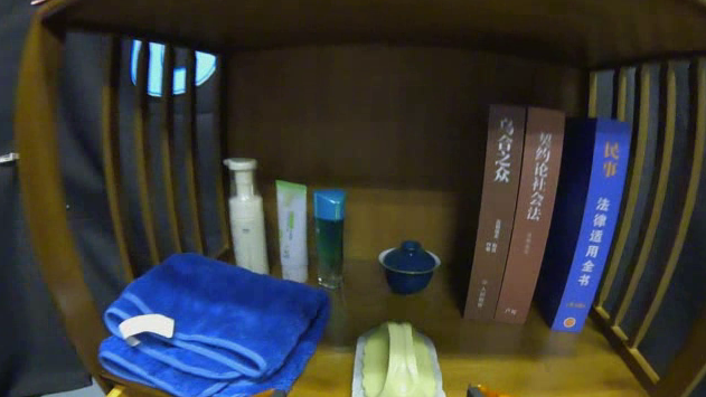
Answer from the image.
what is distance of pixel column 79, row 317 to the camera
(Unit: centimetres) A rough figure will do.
about 24 centimetres
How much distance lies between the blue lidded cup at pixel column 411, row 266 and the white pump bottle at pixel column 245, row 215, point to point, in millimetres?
about 215 millimetres
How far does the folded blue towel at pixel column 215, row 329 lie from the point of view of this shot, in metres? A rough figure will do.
about 0.27 metres
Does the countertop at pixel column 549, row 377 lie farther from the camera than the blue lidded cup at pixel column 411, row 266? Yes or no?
no
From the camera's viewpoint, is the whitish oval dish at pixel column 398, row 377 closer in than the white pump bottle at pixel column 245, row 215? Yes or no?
yes
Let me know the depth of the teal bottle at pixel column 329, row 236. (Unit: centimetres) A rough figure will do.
about 44 centimetres
